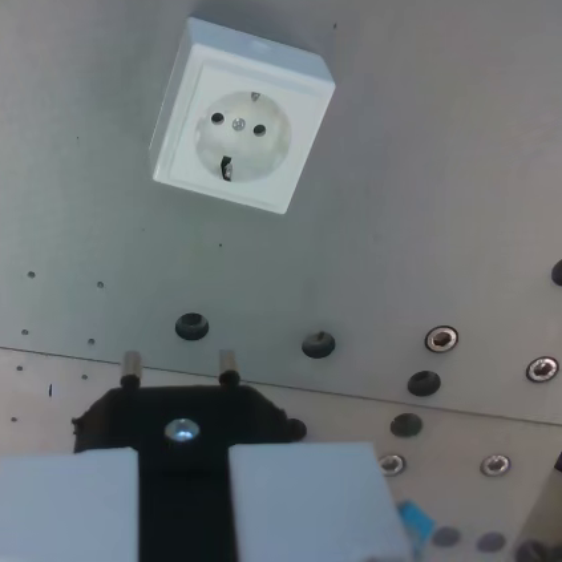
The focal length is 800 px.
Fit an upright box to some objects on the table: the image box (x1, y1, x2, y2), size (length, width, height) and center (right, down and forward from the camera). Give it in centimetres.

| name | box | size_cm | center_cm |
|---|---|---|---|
| white power socket | [150, 17, 335, 214] | [6.2, 6.1, 5.2] | [-2.1, -7.4, 34.9] |

